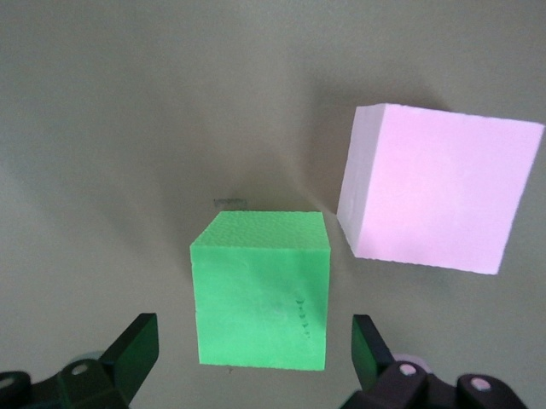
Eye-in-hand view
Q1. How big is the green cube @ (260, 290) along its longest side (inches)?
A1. Approx. 3.1 inches.

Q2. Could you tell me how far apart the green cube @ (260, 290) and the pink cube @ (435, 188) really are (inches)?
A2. Approx. 3.2 inches.

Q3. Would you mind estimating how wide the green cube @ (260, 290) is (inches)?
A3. Approx. 2.2 inches.

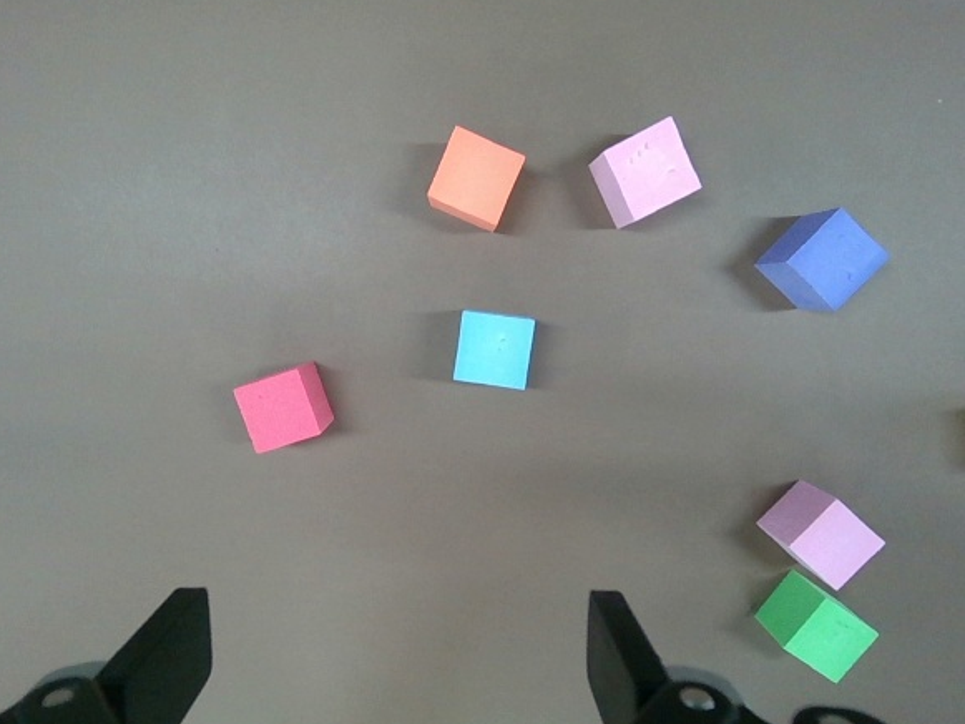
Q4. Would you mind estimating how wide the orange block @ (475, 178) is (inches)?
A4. Approx. 2.5 inches.

